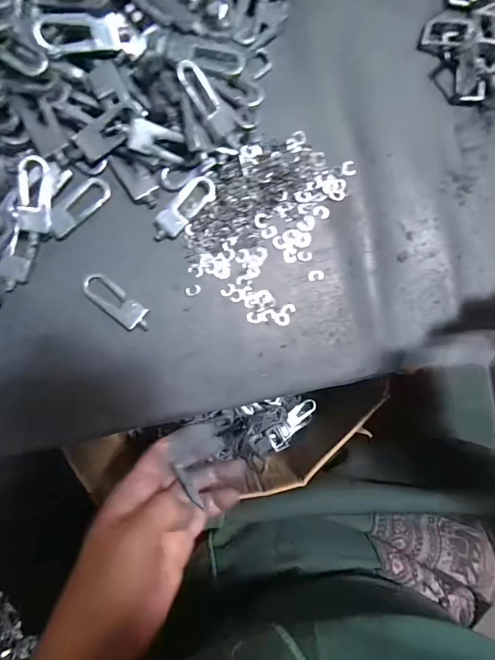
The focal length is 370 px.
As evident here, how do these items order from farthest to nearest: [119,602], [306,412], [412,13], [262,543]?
[306,412] → [262,543] → [412,13] → [119,602]

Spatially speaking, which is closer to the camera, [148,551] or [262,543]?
[148,551]

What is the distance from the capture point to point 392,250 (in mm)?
225

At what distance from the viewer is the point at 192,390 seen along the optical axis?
0.210m

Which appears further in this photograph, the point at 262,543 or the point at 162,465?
the point at 262,543

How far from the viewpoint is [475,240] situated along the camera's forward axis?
23.2 cm

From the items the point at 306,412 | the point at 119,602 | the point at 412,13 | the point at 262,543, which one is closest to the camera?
the point at 119,602

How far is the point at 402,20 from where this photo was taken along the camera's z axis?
225 millimetres

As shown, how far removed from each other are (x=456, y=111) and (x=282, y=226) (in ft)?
0.434

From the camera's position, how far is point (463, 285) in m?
0.231

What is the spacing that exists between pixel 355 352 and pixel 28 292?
0.632 ft

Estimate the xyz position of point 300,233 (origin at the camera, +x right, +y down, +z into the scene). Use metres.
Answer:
(0.032, -0.057, 0.220)

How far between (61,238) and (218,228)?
86mm

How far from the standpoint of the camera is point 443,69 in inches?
8.98

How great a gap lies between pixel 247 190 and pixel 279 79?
71mm

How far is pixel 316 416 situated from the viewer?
42.9 centimetres

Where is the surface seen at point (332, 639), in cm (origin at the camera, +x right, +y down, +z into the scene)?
(4.4, 15.9, 18.6)

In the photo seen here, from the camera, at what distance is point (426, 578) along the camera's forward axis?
313 mm

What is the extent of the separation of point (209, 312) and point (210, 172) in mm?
81

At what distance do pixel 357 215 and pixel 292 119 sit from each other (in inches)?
2.69

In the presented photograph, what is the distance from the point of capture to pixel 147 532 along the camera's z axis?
0.219m

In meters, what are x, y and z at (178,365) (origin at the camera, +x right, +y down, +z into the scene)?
(-0.039, 0.020, 0.211)
